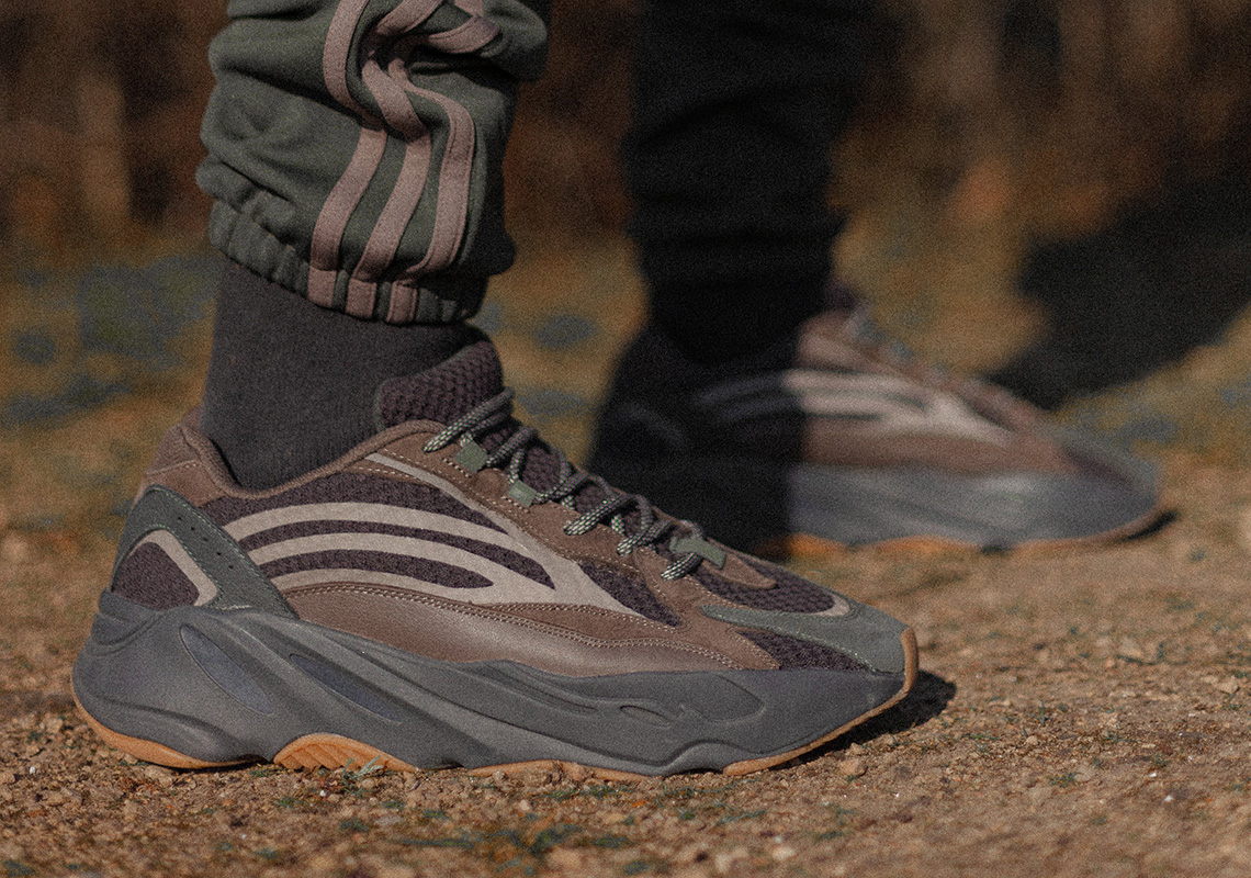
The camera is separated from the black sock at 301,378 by 672 mm.
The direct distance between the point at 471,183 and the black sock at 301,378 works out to 99 mm.
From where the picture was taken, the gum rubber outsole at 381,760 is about 651 mm away.
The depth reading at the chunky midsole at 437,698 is 647 mm.
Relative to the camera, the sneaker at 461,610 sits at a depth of 656 mm.
